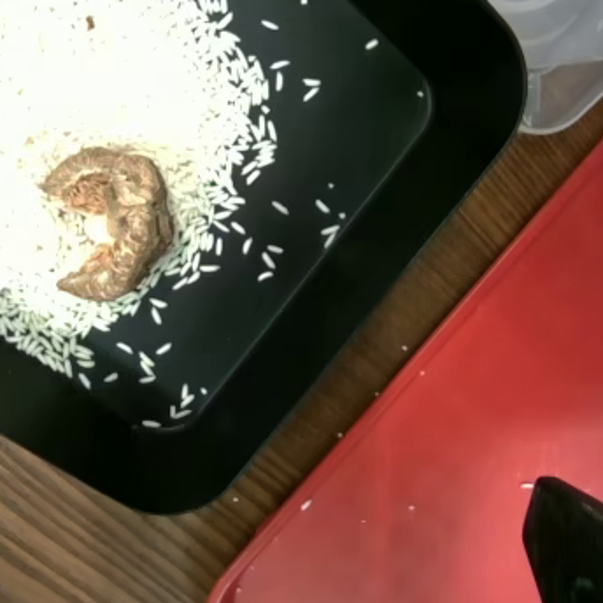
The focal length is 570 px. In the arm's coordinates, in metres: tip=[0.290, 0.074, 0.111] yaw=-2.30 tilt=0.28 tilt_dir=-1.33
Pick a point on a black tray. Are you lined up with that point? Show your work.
Black tray: at (263, 332)
Spot straight below the gripper: (199, 325)
Error right in the picture ≈ 0.025 m
Error up in the picture ≈ -0.004 m
Picture right, in the arm's axes = (cos(yaw), sin(yaw)) = (cos(-2.30), sin(-2.30)) = (-0.666, -0.746)
Picture up, in the arm's axes = (-sin(yaw), cos(yaw)) = (0.746, -0.666)
Move = error right × picture right + error up × picture up = 0.025 × (-0.666, -0.746) + (-0.004) × (0.746, -0.666) = (-0.020, -0.016) m
Goal = tip + move = (0.290, 0.074) + (-0.020, -0.016) = (0.270, 0.058) m
Distance to move = √((-0.020)² + (-0.016)²) = 0.026 m
Lined up (within 0.02 m)? 0.026 ≥ 0.02, so no
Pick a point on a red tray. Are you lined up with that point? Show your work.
Red tray: at (575, 381)
Spot straight below the gripper: (199, 325)
Error right in the picture ≈ 0.164 m
Error up in the picture ≈ -0.030 m
Picture right, in the arm's axes = (cos(yaw), sin(yaw)) = (cos(-2.30), sin(-2.30)) = (-0.666, -0.746)
Picture up, in the arm's axes = (-sin(yaw), cos(yaw)) = (0.746, -0.666)
Move = error right × picture right + error up × picture up = 0.164 × (-0.666, -0.746) + (-0.030) × (0.746, -0.666) = (-0.132, -0.102) m
Goal = tip + move = (0.290, 0.074) + (-0.132, -0.102) = (0.158, -0.028) m
Distance to move = √((-0.132)² + (-0.102)²) = 0.167 m
Lined up (within 0.02 m)? 0.167 ≥ 0.02, so no
